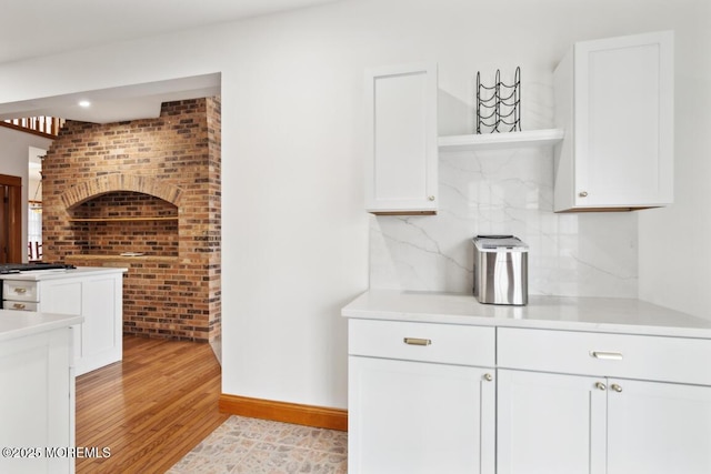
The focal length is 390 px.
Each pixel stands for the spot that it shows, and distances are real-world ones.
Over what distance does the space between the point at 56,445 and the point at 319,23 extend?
256 centimetres

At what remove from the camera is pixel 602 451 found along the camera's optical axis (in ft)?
4.85

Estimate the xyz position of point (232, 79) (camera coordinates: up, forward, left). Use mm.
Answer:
(1083, 2645, 843)

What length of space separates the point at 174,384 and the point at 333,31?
2.94 m

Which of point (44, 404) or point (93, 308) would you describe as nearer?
point (44, 404)

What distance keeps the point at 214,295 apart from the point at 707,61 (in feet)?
15.6

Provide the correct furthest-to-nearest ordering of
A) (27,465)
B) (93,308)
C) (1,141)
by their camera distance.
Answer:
(1,141) → (93,308) → (27,465)

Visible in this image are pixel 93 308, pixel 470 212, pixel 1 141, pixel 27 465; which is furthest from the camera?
pixel 1 141

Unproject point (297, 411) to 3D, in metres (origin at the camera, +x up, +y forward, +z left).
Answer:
(-1.11, 2.46, 0.37)

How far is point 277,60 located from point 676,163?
2366mm

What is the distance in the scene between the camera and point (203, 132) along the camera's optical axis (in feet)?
15.2

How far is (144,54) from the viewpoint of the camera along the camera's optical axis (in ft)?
9.35

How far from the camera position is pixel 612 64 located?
1.73 meters

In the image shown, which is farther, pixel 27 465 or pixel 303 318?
pixel 303 318

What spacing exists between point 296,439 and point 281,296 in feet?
2.80

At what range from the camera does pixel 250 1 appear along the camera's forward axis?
2412mm

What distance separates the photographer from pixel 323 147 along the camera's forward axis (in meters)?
2.45

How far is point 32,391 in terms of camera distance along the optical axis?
4.60 ft

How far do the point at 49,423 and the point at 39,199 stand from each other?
36.5ft

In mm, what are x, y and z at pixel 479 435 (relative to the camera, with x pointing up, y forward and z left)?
(-826, 1600, -514)

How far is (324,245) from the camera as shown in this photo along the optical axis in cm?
245

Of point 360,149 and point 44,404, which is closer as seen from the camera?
point 44,404

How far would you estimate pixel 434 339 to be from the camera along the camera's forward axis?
5.40 feet
